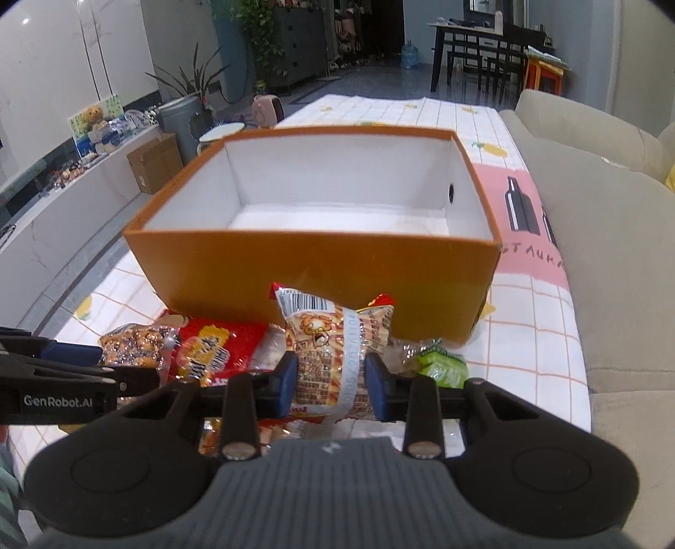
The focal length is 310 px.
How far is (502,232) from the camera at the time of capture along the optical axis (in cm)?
36.3

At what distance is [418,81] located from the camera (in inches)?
119.08

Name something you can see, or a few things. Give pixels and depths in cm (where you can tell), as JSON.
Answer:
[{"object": "green packet", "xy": [443, 368], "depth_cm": 20.2}, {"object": "white strip", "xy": [351, 346], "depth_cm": 14.5}, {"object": "beige sofa", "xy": [612, 237]}]

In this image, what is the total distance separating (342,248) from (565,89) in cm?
286.5

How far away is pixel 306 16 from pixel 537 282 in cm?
369.1

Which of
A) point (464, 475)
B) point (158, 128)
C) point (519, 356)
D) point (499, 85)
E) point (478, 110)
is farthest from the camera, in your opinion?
point (499, 85)

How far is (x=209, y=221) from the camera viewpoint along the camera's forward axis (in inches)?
14.40

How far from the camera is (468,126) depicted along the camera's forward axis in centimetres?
65.3

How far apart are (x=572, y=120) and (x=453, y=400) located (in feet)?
3.31

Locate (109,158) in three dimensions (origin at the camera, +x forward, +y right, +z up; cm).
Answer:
(124.4, -117.2, 66.1)

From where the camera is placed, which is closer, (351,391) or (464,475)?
(464,475)

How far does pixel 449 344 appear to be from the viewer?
0.25m

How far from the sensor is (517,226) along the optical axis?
364 millimetres

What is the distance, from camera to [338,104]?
2.743ft

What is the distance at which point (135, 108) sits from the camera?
149.2cm

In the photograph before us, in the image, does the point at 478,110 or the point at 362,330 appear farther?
the point at 478,110

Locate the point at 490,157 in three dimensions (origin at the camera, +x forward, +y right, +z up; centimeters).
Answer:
(52.3, 30.2, 24.8)

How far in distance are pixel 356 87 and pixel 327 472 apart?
11.440ft
